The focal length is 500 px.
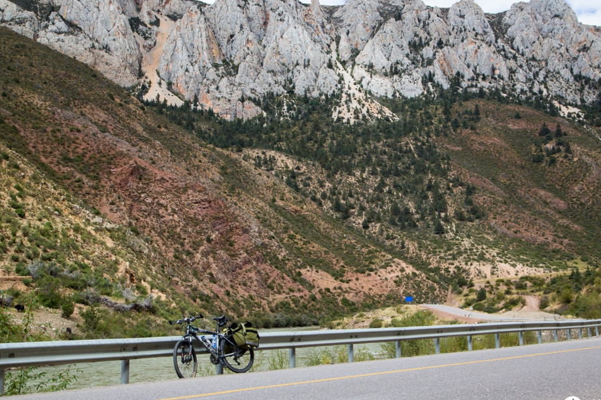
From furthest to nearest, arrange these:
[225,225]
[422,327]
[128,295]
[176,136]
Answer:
[176,136] > [225,225] > [128,295] > [422,327]

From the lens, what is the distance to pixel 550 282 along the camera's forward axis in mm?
49048

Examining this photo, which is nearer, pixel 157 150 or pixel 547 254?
pixel 157 150

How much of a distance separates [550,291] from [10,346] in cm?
4746

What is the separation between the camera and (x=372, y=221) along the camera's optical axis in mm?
78764

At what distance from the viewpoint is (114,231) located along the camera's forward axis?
39072 mm

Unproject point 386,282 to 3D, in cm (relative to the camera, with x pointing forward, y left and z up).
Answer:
(6168, -1057, -1019)

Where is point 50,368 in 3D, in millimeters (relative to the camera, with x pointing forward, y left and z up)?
(17419, 8415, -5678)

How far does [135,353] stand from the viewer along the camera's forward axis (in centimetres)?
959

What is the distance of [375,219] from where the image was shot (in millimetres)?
79051

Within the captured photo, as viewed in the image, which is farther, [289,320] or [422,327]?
[289,320]

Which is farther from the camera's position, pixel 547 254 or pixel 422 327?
pixel 547 254

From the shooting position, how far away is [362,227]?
256 ft

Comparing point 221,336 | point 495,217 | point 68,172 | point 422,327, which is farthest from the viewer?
point 495,217

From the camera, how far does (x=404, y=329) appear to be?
1353cm

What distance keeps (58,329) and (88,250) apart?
9.60m

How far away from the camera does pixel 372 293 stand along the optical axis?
59091 millimetres

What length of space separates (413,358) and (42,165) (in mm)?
40299

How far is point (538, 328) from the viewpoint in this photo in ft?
55.2

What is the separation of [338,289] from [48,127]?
34122mm

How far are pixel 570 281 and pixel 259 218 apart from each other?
1347 inches

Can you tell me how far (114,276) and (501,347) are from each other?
23.6 metres

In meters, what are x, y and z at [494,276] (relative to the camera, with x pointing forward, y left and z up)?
(63.97, -24.96, -9.83)
